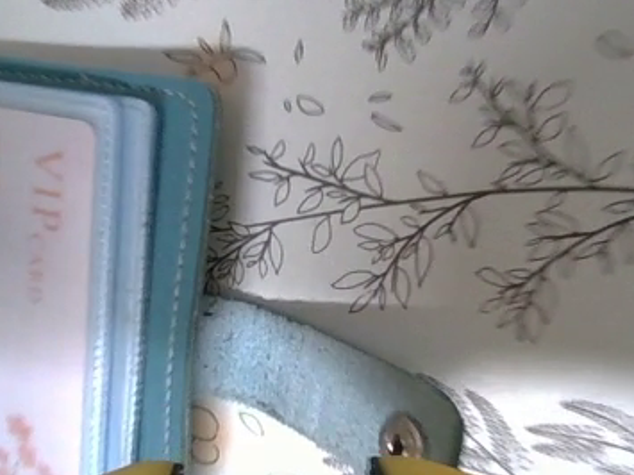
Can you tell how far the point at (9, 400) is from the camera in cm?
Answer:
14.4 centimetres
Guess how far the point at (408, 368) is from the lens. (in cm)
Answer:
13.1 centimetres
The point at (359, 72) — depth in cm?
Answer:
12.2 centimetres
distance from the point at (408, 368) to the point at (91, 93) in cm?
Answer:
7.7 centimetres
